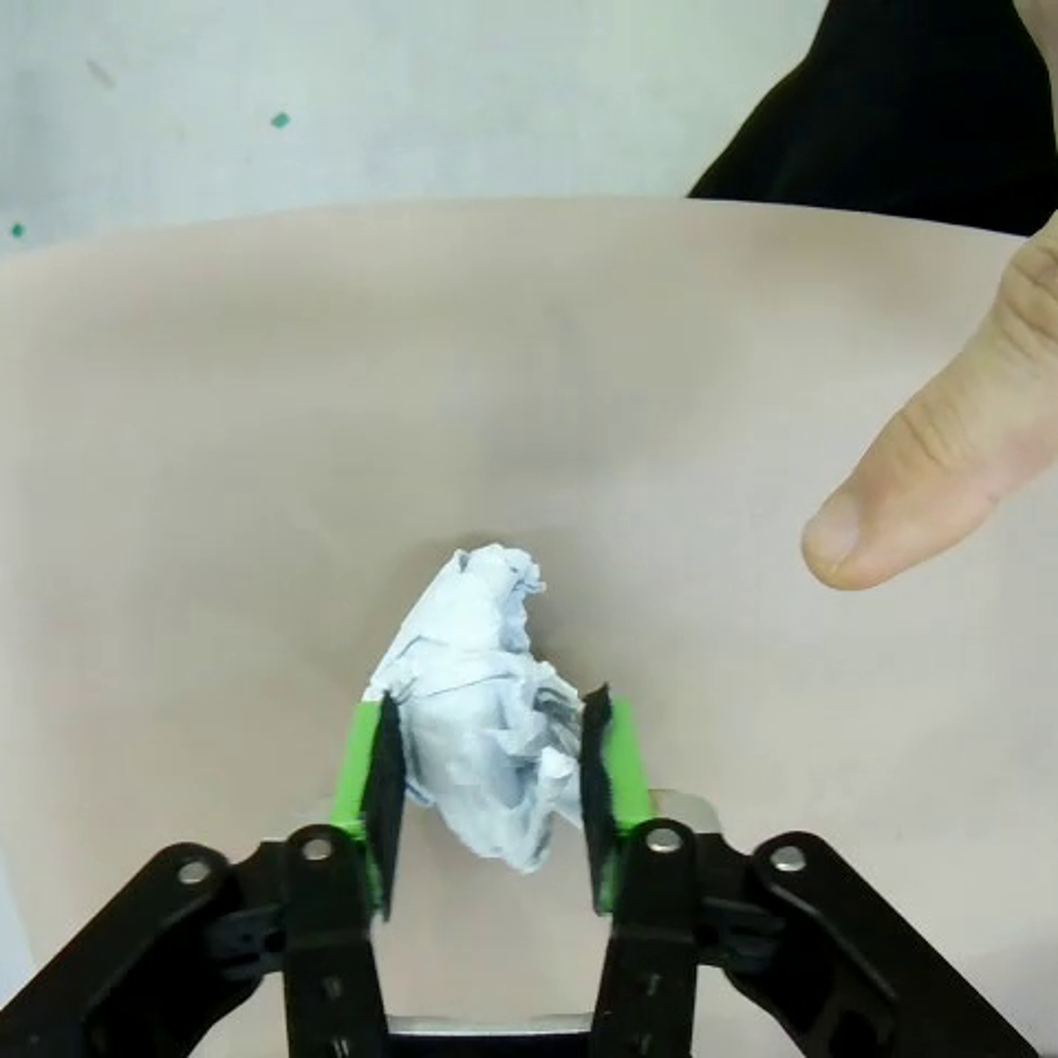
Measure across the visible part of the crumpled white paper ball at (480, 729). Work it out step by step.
Physical size ≈ 6.1 cm
Opposite edges: (434, 581), (526, 871)
Apparent size = √((526 − 434)² + (871 − 581)²) = 304 px
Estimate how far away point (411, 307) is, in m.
0.17
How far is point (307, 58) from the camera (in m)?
0.95
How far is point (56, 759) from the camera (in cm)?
17.9
